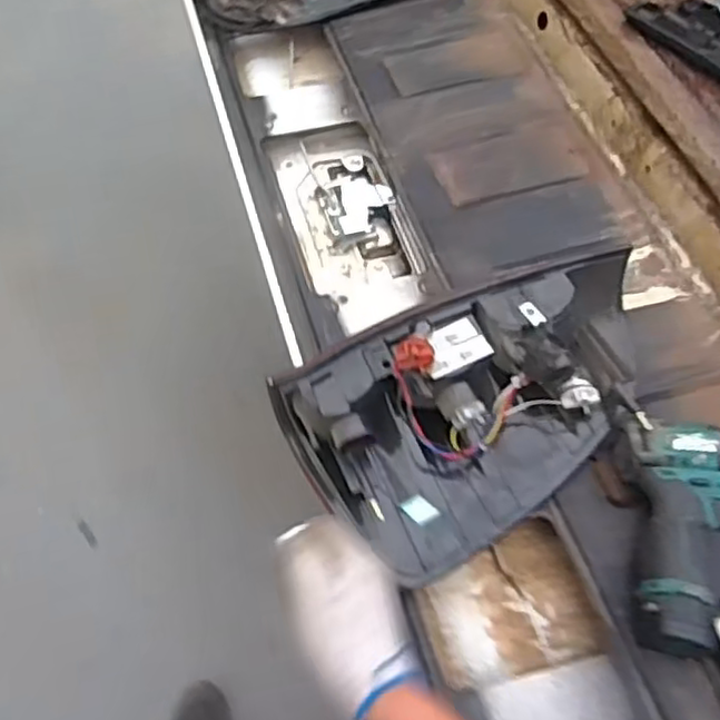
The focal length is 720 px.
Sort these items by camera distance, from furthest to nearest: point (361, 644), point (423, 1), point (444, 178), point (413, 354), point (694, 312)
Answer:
point (423, 1), point (444, 178), point (694, 312), point (413, 354), point (361, 644)

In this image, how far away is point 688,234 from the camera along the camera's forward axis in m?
0.99

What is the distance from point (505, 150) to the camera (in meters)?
0.99

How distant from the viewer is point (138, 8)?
2415 millimetres

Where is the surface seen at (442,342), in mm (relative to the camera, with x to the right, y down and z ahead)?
(77, -22, 744)

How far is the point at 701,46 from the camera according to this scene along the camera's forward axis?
102.7 centimetres

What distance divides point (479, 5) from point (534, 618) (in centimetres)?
84.7

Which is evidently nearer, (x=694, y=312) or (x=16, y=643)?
(x=694, y=312)

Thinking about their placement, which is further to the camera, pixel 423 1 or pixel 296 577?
pixel 423 1

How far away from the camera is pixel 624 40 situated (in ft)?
3.46

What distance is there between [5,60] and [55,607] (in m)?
1.81

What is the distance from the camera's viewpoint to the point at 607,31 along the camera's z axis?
41.80 inches

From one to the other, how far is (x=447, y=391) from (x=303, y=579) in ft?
0.97

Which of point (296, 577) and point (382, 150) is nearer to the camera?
point (296, 577)

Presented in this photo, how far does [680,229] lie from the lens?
3.269 ft

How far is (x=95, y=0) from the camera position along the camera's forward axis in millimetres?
2363

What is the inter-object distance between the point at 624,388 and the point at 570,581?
19.7 centimetres

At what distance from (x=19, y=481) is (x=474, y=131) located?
1069 mm

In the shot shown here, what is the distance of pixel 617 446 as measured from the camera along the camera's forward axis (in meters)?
0.81

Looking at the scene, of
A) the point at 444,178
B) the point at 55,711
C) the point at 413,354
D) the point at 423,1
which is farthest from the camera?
the point at 55,711

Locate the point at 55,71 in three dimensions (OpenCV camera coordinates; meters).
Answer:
(-1.034, -0.982, 2.221)

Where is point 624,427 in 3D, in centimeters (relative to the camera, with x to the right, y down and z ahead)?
(25.0, 5.9, 77.6)

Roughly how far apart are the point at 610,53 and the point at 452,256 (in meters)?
0.42
